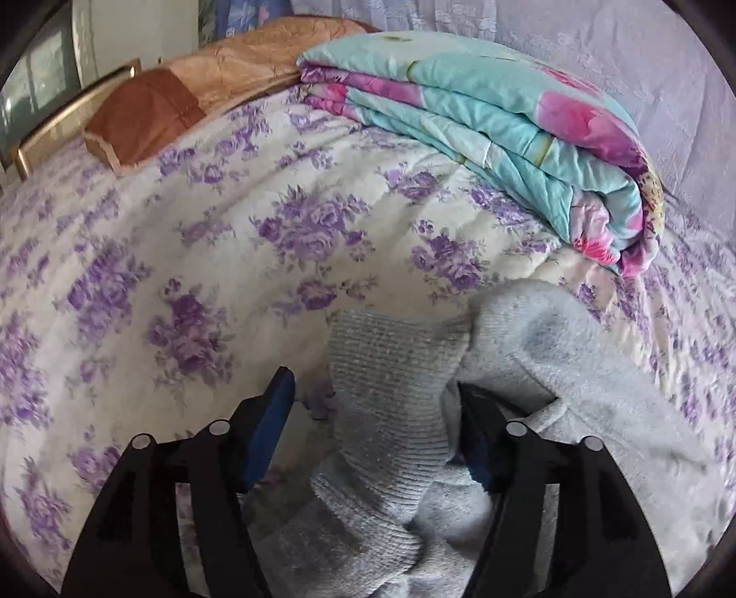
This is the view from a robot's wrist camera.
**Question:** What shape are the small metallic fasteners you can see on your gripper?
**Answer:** Round, like small discs

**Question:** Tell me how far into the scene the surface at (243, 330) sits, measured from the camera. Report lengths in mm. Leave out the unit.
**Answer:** 133

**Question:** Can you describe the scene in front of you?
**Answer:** I am looking at a bed covered with a pale sheet printed with purple flowers. A gray knitted garment lies crumpled close to my gripper, and a folded turquoise and pink quilt rests toward the back. A brown and orange fabric item lies near the far edge of the bed.

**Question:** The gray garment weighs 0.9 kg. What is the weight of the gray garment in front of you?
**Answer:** 0.9 kg

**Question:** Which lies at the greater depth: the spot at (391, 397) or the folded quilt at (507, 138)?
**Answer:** folded quilt

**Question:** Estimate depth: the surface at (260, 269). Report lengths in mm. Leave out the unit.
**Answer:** 152

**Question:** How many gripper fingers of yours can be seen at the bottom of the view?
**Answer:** Two of my gripper fingers can be seen.

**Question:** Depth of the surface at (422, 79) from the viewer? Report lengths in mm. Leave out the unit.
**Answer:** 210

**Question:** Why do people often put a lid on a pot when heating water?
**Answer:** A lid keeps the heat in, so the water boils faster.

